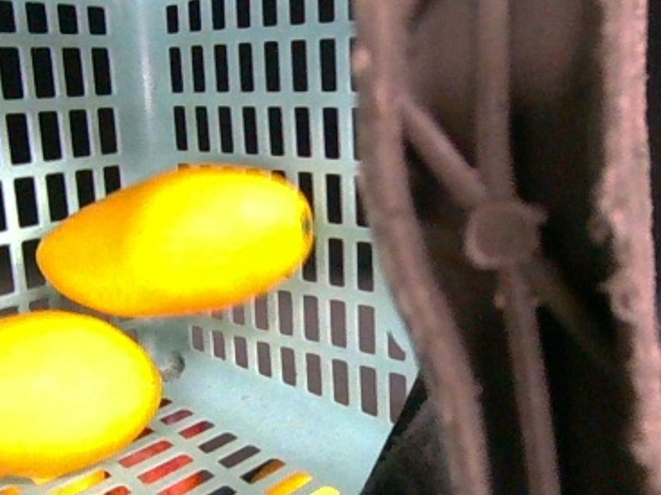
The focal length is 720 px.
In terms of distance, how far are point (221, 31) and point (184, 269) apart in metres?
0.104

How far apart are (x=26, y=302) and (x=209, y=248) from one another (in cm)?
10.1

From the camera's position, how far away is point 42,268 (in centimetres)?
30.3

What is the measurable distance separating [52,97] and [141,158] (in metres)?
0.046

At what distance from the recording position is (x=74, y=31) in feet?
1.065

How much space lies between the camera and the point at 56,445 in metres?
0.276

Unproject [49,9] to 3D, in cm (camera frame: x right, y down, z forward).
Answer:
(-11.8, -10.1, 31.1)

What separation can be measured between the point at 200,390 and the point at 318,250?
10.8 centimetres

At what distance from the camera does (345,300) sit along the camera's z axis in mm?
288

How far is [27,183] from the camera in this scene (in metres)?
0.317

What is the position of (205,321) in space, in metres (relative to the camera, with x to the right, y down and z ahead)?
(-0.060, 0.036, 0.360)

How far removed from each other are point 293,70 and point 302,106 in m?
0.014

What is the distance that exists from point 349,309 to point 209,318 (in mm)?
96

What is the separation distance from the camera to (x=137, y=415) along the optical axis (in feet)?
0.973

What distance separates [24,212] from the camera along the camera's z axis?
0.318m

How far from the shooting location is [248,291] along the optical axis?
0.943 feet

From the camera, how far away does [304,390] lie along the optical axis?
1.052 ft

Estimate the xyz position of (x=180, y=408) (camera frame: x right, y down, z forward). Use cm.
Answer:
(-7.0, 7.5, 34.8)
